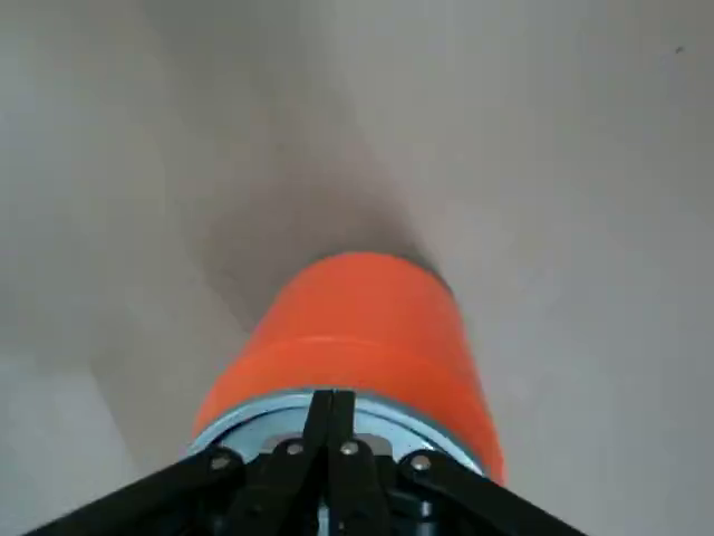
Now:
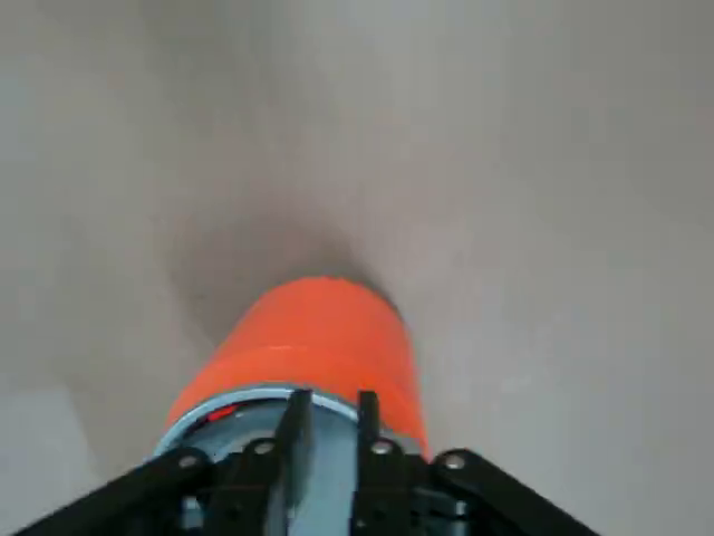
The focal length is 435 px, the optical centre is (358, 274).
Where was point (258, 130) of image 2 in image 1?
[292, 71]
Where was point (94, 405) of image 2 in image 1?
[116, 391]
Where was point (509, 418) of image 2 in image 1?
[583, 412]
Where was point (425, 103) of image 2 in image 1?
[497, 30]
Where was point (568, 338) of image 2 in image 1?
[661, 321]
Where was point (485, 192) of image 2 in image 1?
[569, 143]
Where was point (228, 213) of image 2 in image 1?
[257, 174]
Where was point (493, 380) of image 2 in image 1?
[567, 368]
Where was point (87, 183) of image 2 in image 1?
[97, 141]
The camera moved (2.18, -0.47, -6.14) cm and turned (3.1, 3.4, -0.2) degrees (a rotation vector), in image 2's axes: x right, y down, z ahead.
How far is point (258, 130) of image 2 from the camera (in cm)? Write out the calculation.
In image 1: (292, 71)
Lens distortion: small
Corrected for the turn = (292, 71) rotated by (-3.1, -3.4, 0.2) degrees = (268, 97)
Disparity in y = 97 - 130 = -33 px
Pixels from centre = 97 - 274 = -177 px
Depth = (focal length * move down - pixels from centre * move ahead) / disparity = (435 * (-0.47) - (-177) * (-6.14)) / (-33) = (-204.45 - 1086.78) / (-33) = -1291.23 / (-33) = 39.1 cm
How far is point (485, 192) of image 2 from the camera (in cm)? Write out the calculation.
In image 1: (569, 143)
Lens distortion: small
Corrected for the turn = (569, 143) rotated by (-3.1, -3.4, 0.2) degrees = (536, 172)
Disparity in x = 536 - 485 = 51 px
Pixels from centre = 536 - 358 = 178 px
Depth = (focal length * move right - pixels from centre * move ahead) / disparity = (435 * 2.18 - 178 * (-6.14)) / 51 = (948.3 - (-1092.92)) / 51 = 2041.22 / 51 = 40.0 cm
